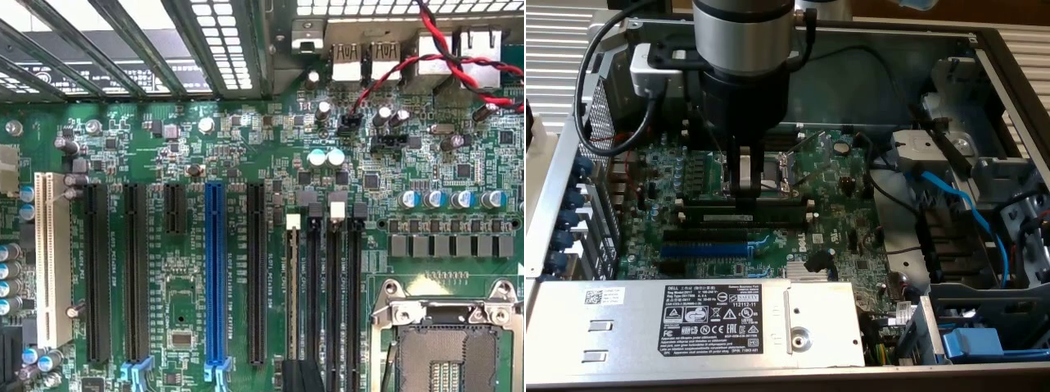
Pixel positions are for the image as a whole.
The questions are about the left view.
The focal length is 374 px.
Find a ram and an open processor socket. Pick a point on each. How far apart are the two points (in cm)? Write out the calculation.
Ram: pixel (294, 293), depth ≈ 18.5 cm
Open processor socket: pixel (443, 364), depth ≈ 18.7 cm
Gap in the image plane ≈ 8.4 cm
Depth gap = 18.7 - 18.5 = 0.2 cm
Straight-line distance = sqrt(gap in the image plane^2 + depth gap^2) = sqrt(8.4^2 + 0.2^2) = 8.4 cm
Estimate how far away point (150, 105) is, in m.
0.190
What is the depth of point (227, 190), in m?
0.190
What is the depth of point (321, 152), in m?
0.180
